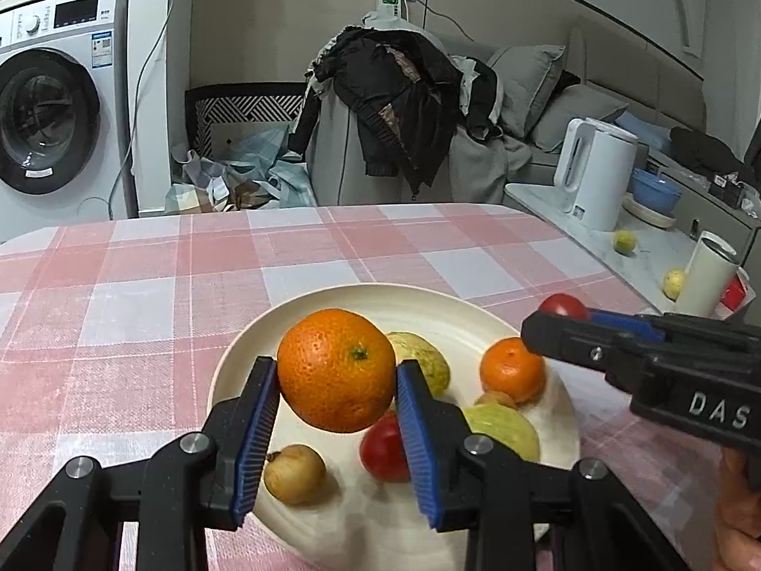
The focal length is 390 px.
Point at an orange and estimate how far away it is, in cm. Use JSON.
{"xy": [334, 361], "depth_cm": 11.4}
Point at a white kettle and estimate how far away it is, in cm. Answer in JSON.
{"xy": [596, 162], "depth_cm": 66.4}
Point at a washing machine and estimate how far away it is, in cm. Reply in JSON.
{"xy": [48, 70], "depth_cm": 87.4}
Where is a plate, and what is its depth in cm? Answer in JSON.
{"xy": [370, 533], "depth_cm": 14.8}
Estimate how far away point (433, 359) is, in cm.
19.0
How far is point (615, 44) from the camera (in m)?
1.699
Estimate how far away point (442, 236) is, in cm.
40.8
